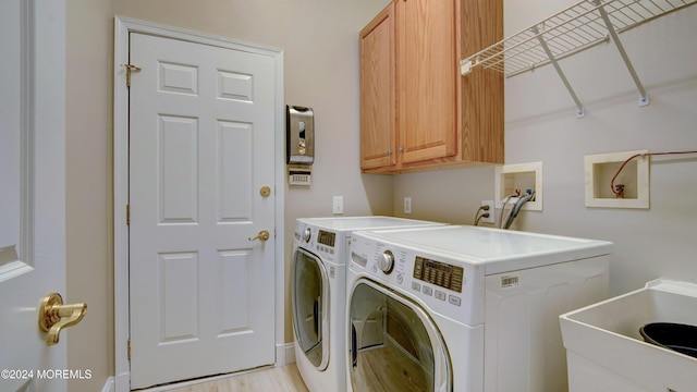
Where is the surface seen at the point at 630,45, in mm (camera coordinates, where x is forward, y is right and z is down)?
(1132, 1085, -581)

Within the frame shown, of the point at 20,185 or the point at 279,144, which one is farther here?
the point at 279,144

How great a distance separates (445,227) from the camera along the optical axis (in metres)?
1.60

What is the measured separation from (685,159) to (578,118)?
1.27 feet

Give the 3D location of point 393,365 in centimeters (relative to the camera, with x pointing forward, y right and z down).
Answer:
(110, 17, 64)

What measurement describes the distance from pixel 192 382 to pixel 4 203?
6.05 feet

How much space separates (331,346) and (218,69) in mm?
1802

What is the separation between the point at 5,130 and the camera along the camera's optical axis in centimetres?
46

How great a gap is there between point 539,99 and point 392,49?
0.97 meters

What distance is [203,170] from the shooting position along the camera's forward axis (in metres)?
1.88

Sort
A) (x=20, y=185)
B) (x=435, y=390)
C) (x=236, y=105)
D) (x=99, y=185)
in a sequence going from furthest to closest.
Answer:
1. (x=236, y=105)
2. (x=99, y=185)
3. (x=435, y=390)
4. (x=20, y=185)

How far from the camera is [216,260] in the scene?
74.9 inches

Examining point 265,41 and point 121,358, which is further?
point 265,41

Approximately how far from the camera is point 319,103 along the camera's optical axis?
2221 mm

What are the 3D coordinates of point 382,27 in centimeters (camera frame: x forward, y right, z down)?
(206, 24, -118)

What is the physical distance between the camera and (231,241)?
194 centimetres

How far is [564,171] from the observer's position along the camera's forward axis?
1.33 m

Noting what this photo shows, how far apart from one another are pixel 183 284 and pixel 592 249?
2070mm

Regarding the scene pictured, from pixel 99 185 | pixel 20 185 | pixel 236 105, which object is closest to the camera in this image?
pixel 20 185

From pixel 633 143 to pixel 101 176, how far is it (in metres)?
2.47

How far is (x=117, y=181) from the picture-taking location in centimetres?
169

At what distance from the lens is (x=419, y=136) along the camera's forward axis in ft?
5.70
